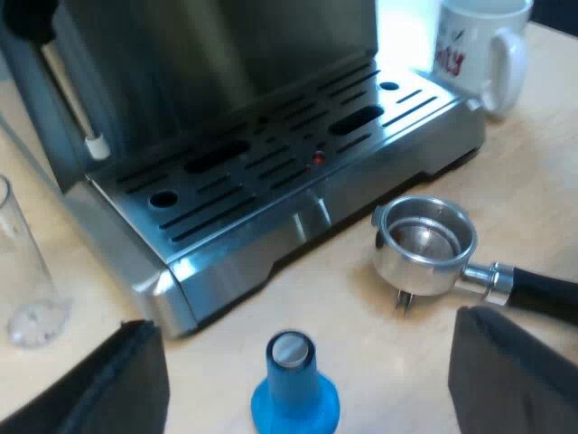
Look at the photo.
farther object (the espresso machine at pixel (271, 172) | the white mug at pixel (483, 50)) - The white mug
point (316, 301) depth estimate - 378 millimetres
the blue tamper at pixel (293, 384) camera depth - 268 millimetres
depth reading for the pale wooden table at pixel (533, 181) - 461 millimetres
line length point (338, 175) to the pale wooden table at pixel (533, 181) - 182 millimetres
